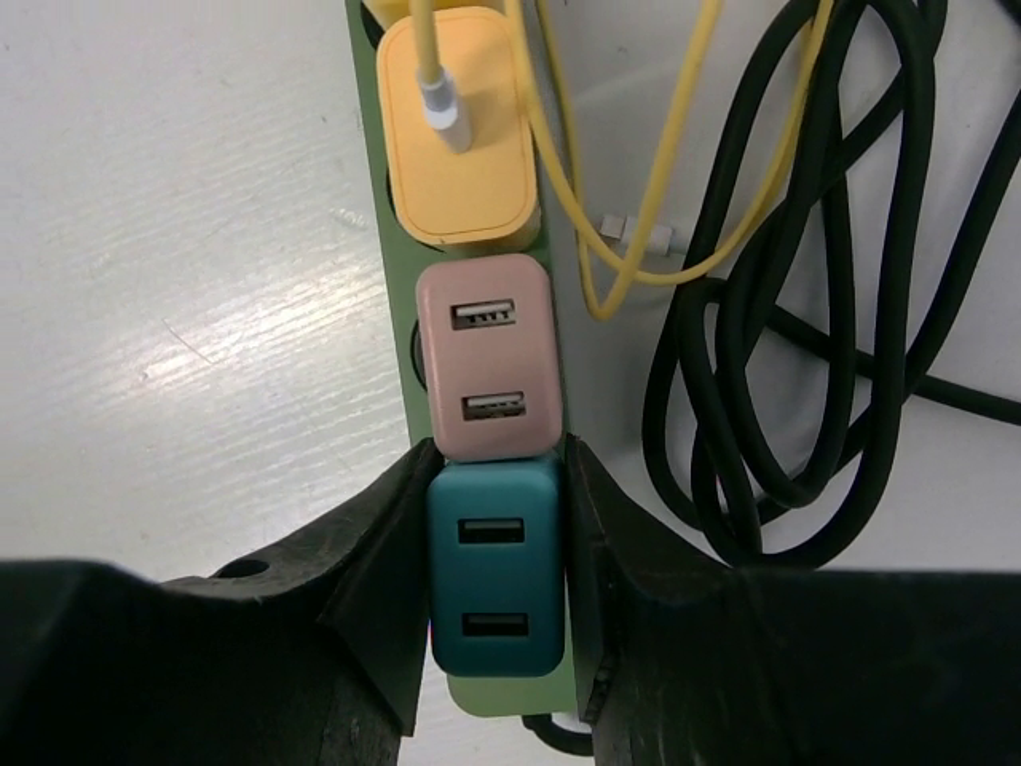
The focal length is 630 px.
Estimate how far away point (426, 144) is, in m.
0.109
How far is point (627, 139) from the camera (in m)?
0.185
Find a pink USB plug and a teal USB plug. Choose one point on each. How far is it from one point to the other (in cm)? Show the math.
Pink USB plug: pixel (487, 359), depth ≈ 11.4 cm
Teal USB plug: pixel (496, 576), depth ≈ 11.5 cm
Gap across the image ≈ 4.0 cm
Depth gap = 11.5 - 11.4 = 0.1 cm
Total distance = √(gap across the image² + depth gap²) = √(4.0² + 0.1²) = 4.0 cm
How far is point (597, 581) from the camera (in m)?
0.081
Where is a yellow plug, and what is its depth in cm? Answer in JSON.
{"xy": [465, 144], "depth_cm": 10.7}
